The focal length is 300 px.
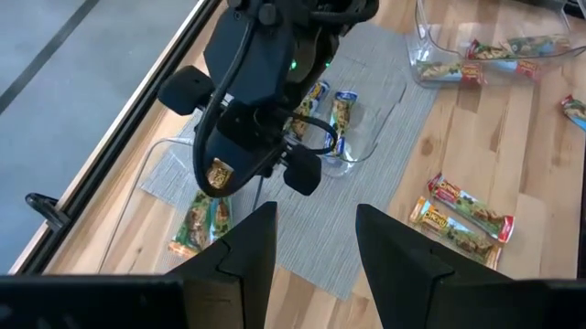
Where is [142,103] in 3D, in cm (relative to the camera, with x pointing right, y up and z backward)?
(-26.5, 11.1, -51.3)

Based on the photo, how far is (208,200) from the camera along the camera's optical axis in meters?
0.433

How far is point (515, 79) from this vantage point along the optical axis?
21.93 inches

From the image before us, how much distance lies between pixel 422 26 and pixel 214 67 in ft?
1.767

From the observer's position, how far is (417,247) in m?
0.073

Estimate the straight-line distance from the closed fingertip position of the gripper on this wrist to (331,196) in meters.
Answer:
0.365

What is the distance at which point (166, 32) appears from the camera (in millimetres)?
1704

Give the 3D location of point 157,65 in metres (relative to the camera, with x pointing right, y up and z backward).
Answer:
(-0.253, 0.187, -0.540)

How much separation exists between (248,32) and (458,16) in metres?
0.598

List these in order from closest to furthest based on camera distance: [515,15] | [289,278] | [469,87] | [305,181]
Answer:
[305,181], [289,278], [469,87], [515,15]

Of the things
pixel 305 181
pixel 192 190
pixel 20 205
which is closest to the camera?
pixel 305 181

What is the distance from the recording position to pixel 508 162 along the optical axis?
1.622 ft

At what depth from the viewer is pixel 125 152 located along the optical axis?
1.613ft

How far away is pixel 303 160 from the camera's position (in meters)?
0.318

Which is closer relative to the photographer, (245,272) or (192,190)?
(245,272)

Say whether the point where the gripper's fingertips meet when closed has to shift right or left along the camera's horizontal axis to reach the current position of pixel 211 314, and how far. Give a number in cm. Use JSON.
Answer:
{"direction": "left", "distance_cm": 2.2}

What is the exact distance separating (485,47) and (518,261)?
40.8 centimetres

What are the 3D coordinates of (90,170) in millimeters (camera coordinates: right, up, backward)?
(-326, -5, -468)

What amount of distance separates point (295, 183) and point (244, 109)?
0.104m

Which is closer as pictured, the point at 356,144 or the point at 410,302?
the point at 410,302

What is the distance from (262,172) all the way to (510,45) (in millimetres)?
594

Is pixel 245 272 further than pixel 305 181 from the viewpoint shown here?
No

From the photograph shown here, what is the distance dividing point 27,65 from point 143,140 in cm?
172.2

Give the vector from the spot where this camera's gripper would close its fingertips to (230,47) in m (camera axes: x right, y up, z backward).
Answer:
(-0.056, 0.104, -0.099)

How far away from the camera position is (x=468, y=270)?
6.2 centimetres

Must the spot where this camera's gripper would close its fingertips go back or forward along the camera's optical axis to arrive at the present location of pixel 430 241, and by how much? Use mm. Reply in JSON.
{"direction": "back", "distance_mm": 34}

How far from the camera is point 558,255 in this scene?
0.440 m
